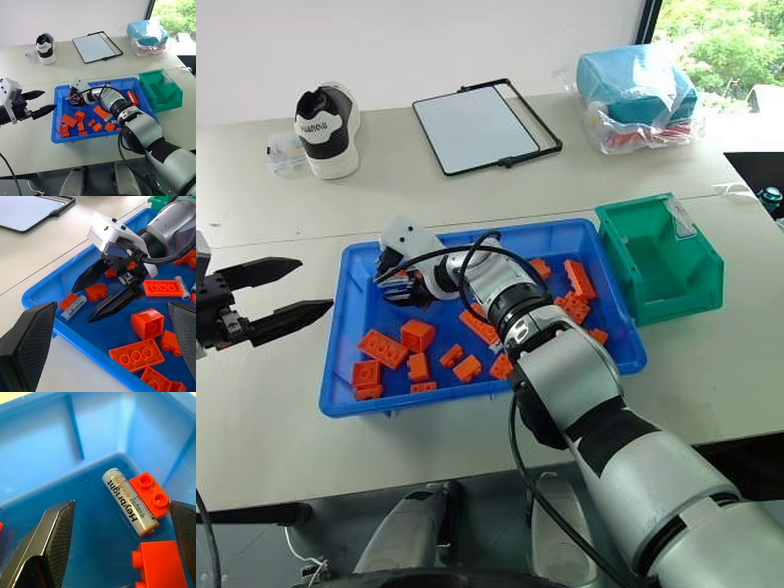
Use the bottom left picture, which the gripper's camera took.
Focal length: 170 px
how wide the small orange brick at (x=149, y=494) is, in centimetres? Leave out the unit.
1.5
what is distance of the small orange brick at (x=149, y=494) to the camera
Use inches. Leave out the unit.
4.5
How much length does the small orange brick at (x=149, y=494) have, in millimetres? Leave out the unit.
32
